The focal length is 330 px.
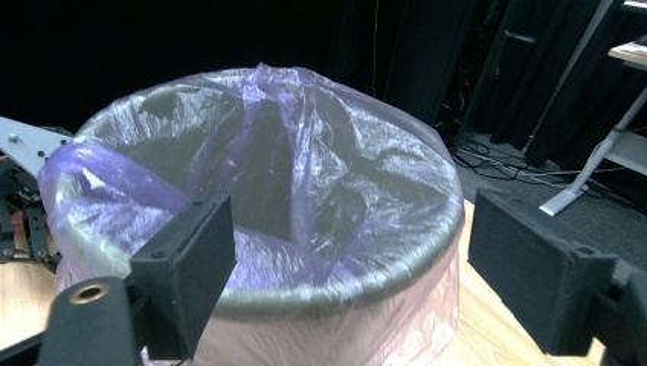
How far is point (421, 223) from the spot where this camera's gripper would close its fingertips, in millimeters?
58

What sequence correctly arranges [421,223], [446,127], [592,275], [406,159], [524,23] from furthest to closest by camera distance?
[446,127]
[524,23]
[406,159]
[421,223]
[592,275]

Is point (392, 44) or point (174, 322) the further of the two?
point (392, 44)

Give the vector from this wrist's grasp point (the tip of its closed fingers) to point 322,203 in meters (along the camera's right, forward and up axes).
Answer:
(-0.009, 0.096, -0.006)

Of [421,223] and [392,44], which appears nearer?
[421,223]

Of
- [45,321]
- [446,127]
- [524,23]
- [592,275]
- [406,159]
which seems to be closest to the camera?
[592,275]

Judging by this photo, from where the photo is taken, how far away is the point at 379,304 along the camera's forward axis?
0.401 feet

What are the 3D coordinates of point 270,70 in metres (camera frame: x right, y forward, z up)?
(-0.038, 0.244, 0.083)

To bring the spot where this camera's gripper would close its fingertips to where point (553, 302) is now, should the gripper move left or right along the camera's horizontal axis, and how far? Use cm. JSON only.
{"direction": "right", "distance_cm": 3.8}

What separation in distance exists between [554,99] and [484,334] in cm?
185.6

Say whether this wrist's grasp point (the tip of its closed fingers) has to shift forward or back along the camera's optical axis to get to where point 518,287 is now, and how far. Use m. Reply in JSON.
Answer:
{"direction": "back", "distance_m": 0.036}

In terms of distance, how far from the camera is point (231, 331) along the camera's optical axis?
3.96 inches

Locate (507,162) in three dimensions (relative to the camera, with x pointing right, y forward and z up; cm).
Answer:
(104.2, 186.4, 11.6)

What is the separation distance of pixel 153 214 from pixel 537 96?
2.171 metres

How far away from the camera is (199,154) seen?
0.226 metres

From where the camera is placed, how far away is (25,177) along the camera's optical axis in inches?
11.60

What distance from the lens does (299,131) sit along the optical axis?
0.224 metres

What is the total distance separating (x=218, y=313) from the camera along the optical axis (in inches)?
3.64

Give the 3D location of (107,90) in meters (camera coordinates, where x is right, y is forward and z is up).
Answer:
(-0.765, 1.171, 0.328)

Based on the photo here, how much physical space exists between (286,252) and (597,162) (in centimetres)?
191.1

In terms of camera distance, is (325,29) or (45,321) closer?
(45,321)

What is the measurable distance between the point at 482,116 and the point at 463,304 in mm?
1982

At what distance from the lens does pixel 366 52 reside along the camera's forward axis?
5.015ft

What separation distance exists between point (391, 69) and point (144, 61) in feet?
3.463

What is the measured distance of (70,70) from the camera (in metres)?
1.081

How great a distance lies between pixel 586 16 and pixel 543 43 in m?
0.188

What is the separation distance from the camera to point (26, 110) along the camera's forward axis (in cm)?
108.0
